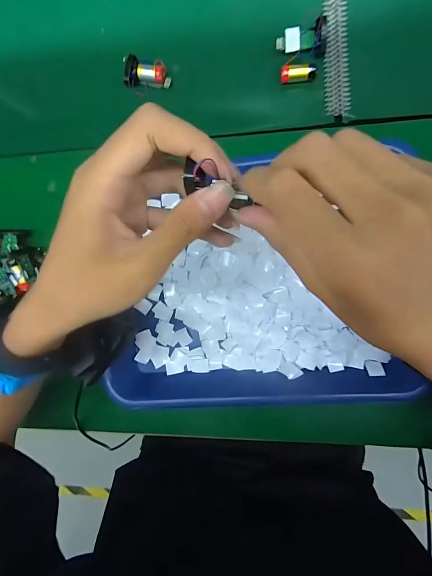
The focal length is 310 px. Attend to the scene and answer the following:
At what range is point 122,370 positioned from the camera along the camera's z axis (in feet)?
1.134

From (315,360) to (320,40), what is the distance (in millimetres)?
337

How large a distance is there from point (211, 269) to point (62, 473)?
701 millimetres

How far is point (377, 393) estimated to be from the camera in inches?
12.12

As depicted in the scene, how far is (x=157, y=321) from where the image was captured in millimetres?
356

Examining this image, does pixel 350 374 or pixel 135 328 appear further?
pixel 135 328

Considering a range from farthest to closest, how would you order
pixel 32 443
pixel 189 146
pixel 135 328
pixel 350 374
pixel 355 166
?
pixel 32 443 → pixel 135 328 → pixel 350 374 → pixel 189 146 → pixel 355 166

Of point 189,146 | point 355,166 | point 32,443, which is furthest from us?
point 32,443

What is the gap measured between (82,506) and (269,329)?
29.6cm

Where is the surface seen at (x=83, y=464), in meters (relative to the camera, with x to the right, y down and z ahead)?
(-0.326, 0.435, 0.758)

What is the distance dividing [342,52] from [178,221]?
32.8 centimetres

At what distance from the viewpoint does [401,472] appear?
504 millimetres

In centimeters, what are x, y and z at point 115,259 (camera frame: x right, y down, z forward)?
(-5.3, -1.5, 16.0)

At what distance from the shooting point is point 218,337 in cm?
34.1

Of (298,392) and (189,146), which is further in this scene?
(298,392)

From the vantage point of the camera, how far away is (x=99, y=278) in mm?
164

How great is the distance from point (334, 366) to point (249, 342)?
0.092 meters

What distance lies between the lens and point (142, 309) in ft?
1.168

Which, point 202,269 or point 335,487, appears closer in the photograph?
point 202,269

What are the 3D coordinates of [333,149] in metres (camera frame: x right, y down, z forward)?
(0.048, -0.057, 0.127)

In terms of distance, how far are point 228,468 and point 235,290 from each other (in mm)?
269

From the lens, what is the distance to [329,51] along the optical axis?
1.110 feet

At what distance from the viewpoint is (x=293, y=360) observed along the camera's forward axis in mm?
327
